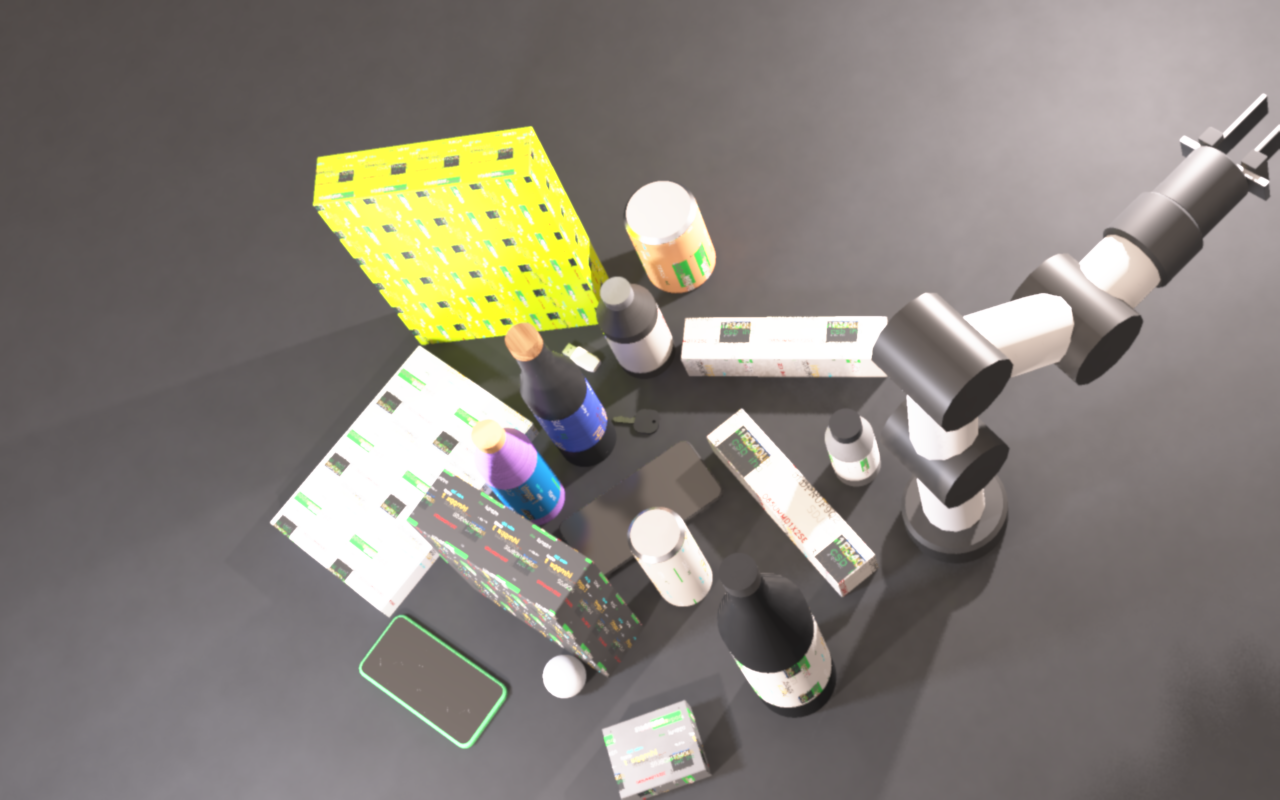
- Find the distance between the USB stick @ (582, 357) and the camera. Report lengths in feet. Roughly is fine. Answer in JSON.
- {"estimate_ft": 6}
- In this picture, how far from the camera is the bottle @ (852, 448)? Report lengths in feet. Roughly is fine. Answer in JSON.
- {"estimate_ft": 5}
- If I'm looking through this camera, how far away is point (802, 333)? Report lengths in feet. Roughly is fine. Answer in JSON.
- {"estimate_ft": 5}
